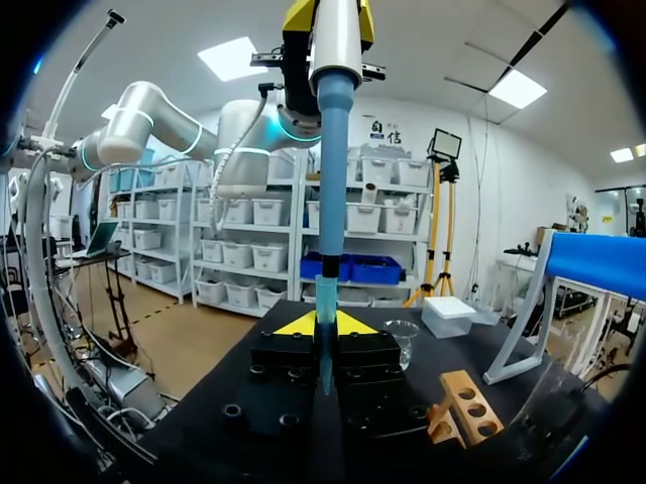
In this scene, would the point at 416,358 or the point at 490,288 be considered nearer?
the point at 416,358

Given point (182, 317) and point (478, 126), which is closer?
point (182, 317)

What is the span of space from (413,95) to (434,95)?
0.269 meters

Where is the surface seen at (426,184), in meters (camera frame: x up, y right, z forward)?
(0.449, 0.866, 1.687)

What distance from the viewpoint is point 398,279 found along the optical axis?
5.534ft

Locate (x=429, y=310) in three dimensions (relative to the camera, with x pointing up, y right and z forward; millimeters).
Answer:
(-193, 263, 481)

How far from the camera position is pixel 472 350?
333 mm

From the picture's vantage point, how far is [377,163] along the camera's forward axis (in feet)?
5.748

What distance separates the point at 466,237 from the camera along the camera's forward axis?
7.009 feet

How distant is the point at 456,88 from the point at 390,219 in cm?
178.9

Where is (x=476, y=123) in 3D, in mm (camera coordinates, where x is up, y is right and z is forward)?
(1514, 2024, 2059)

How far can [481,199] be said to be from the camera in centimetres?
210.7

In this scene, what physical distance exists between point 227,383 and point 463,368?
0.415 meters

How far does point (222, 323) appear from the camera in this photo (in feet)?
5.789

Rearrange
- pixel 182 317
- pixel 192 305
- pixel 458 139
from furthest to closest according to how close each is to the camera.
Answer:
pixel 192 305
pixel 182 317
pixel 458 139

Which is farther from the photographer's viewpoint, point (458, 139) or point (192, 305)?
point (192, 305)

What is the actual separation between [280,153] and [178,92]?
1.898m

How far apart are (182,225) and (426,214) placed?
2784 mm

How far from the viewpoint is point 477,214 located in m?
2.109

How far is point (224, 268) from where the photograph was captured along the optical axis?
6.223 feet

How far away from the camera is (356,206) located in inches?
65.28

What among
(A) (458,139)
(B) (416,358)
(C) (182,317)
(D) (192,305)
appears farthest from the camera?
(D) (192,305)

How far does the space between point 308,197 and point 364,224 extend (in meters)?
0.661
